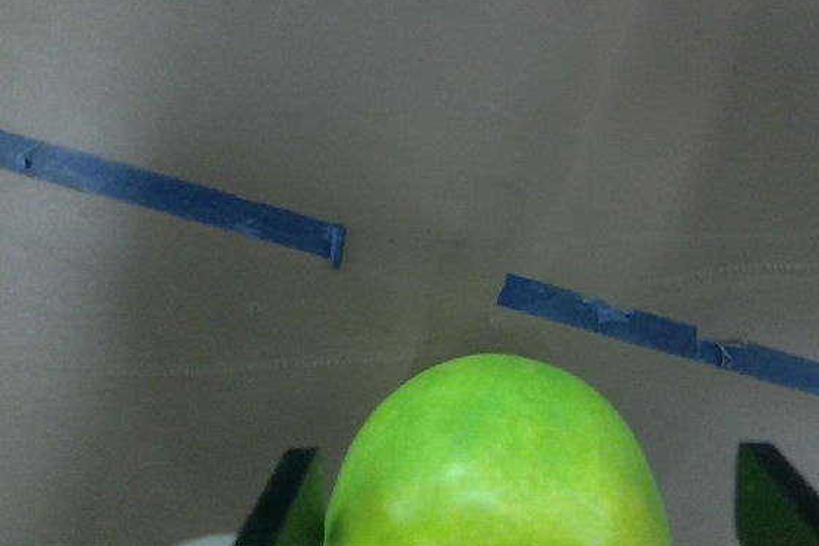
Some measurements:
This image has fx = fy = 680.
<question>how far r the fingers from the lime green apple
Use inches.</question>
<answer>approx. 0.3 inches</answer>
